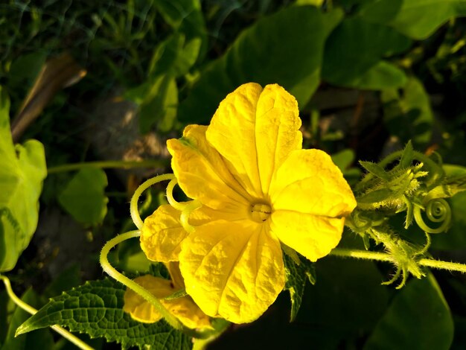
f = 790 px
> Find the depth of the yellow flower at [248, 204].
~7.0 in.
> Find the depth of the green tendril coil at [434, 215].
~7.6 in.
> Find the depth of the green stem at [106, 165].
~10.1 in.
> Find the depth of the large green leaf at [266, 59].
~10.0 in.
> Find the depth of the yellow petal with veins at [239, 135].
~6.7 in.
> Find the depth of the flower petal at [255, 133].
~6.7 in.
